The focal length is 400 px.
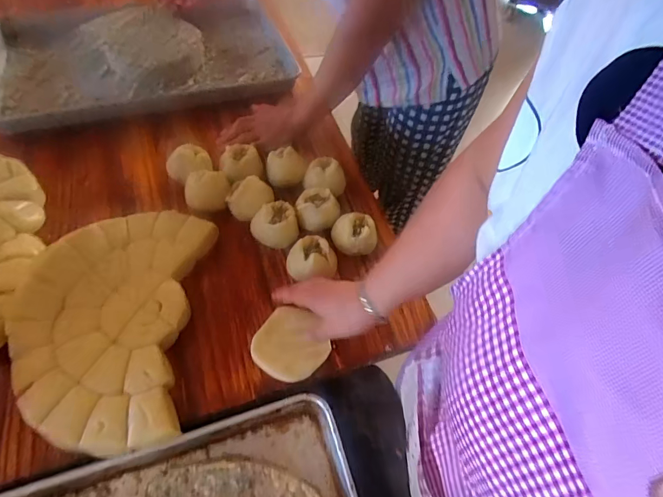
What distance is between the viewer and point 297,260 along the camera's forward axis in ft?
2.006

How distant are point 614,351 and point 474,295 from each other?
8.6cm

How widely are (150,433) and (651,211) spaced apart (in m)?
0.527

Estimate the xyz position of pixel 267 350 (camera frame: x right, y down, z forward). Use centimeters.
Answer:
(-8.7, 13.8, 56.1)

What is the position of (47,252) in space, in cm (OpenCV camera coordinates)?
(-38.4, 0.4, 56.9)

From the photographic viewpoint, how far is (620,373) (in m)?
0.158

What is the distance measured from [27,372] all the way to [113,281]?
0.460 feet

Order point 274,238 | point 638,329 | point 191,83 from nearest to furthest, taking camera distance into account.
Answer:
1. point 638,329
2. point 274,238
3. point 191,83

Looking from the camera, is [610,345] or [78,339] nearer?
[610,345]

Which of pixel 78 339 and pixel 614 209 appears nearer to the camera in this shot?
pixel 614 209

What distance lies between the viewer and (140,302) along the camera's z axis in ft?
1.877

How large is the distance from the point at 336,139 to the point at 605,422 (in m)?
0.724

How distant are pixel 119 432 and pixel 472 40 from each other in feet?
2.780

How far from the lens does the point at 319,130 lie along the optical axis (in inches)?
31.36

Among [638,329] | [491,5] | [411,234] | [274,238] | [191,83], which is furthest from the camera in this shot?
[191,83]

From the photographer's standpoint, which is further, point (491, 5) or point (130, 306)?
point (491, 5)

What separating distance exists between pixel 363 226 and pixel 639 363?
0.516 metres

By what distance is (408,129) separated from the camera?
89.2 centimetres

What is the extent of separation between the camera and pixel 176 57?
88.3 cm

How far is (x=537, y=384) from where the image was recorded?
0.187m

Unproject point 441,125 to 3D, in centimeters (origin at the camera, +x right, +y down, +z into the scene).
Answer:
(24.6, -27.7, 86.6)

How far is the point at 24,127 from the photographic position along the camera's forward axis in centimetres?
77.3

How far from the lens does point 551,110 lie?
21.0 centimetres
